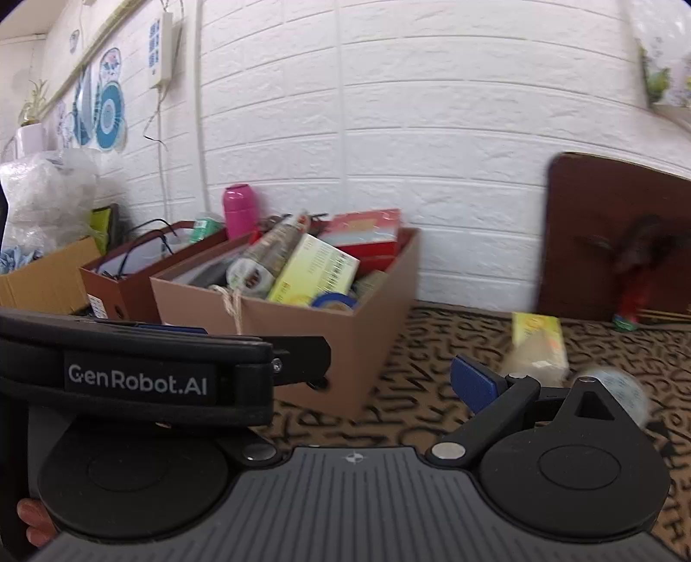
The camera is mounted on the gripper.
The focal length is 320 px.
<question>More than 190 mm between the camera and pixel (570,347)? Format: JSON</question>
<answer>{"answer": true}</answer>
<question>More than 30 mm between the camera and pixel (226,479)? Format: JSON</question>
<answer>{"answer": true}</answer>
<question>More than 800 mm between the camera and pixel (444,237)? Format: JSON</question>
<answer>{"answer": false}</answer>
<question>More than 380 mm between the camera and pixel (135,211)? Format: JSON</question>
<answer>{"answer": true}</answer>
